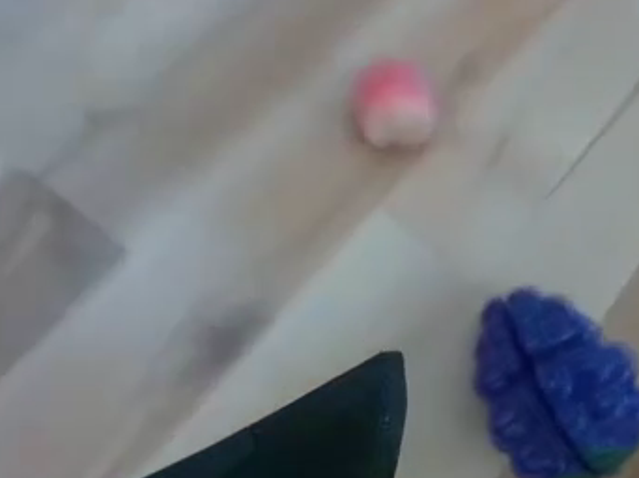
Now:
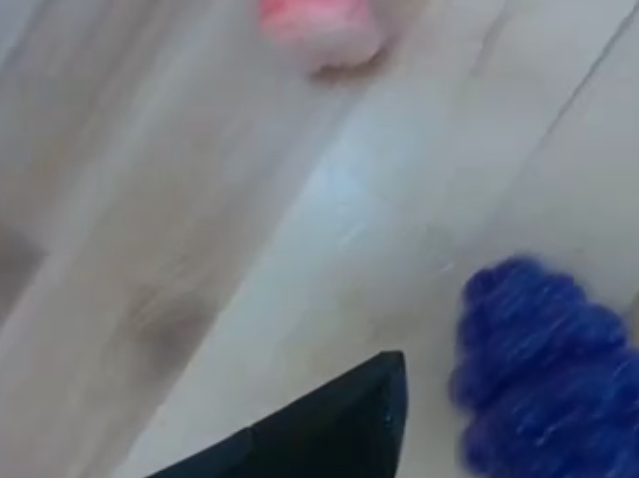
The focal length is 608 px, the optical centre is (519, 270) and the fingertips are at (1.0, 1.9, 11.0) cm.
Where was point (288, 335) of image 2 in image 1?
[329, 344]
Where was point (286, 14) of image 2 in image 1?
[381, 100]
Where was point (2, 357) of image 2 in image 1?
[56, 344]
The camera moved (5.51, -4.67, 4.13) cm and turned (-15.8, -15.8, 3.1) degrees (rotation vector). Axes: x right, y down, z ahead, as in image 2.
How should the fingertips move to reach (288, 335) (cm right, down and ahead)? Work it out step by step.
Same point in image 1: (329, 344)
Lens distortion: small
Corrected for the turn = (329, 344) rotated by (15.8, 15.8, -3.1) degrees = (503, 180)
Shift in x = 503 − 288 = 215 px
Pixels from centre = 503 − 519 = -16 px
Depth = (focal length × move right − pixels from centre × move ahead) ÷ shift = (608 × 5.51 − (-16) × 4.13) ÷ 215 = (3350.08 − (-66.08)) ÷ 215 = 3416.16 ÷ 215 = 15.9 cm
Right of the camera = (x − centre x) × depth ÷ focal length = (288 − 519) × 15.9 ÷ 608 = -6.0 cm
Down from the camera = (y − centre y) × depth ÷ focal length = (335 − 270) × 15.9 ÷ 608 = 1.7 cm
From the fingertips = (right, down, depth) − fingertips = (-6.0, 1.7, 15.9) − (1.0, 1.9, 11.0) = (-7.0, -0.2, 4.9) cm
Would closing now pinch that exact spot? no
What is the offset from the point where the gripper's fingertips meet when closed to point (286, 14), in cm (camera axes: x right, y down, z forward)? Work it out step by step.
Same point in image 1: (381, 100)
Lens distortion: small
Corrected for the turn = (381, 100) rotated by (15.8, 15.8, -3.1) degrees = (531, -90)
Shift in x = 531 − 286 = 245 px
Pixels from centre = 531 − 519 = 12 px
Depth = (focal length × move right − pixels from centre × move ahead) ÷ shift = (608 × 5.51 − 12 × 4.13) ÷ 245 = (3350.08 − 49.56) ÷ 245 = 3300.52 ÷ 245 = 13.5 cm
Right of the camera = (x − centre x) × depth ÷ focal length = (286 − 519) × 13.5 ÷ 608 = -5.2 cm
Down from the camera = (y − centre y) × depth ÷ focal length = (14 − 270) × 13.5 ÷ 608 = -5.7 cm
From the fingertips = (right, down, depth) − fingertips = (-5.2, -5.7, 13.5) − (1.0, 1.9, 11.0) = (-6.2, -7.6, 2.5) cm
Would closing now pinch that exact spot? no
